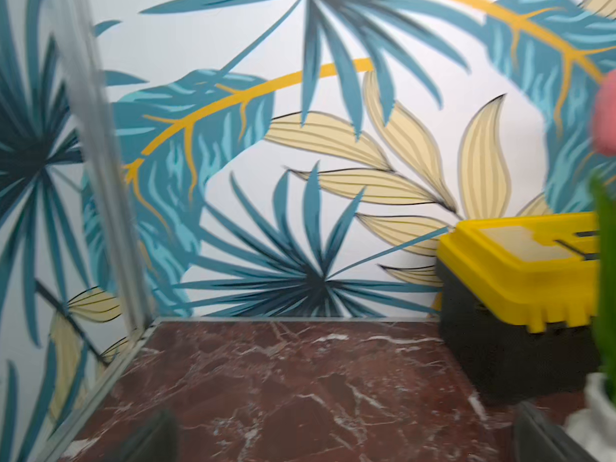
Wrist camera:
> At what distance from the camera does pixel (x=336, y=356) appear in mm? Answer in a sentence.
The range from the camera to pixel (x=336, y=356) is 493 millimetres.
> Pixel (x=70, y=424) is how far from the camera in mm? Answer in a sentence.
From where the picture was taken, pixel (x=70, y=424) is about 452 millimetres away.
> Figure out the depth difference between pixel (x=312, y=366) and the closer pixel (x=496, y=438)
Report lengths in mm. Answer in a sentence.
Pixel (x=312, y=366) is farther from the camera than pixel (x=496, y=438) by 114 millimetres.
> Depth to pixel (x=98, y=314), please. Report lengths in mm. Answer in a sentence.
The estimated depth of pixel (x=98, y=314) from the camera is 547 millimetres.
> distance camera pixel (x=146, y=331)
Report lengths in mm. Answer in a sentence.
Relative to the camera, pixel (x=146, y=331) sits at a depth of 583 millimetres.
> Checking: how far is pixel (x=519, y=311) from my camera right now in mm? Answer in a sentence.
Relative to the camera, pixel (x=519, y=311) sits at a depth of 324 millimetres.
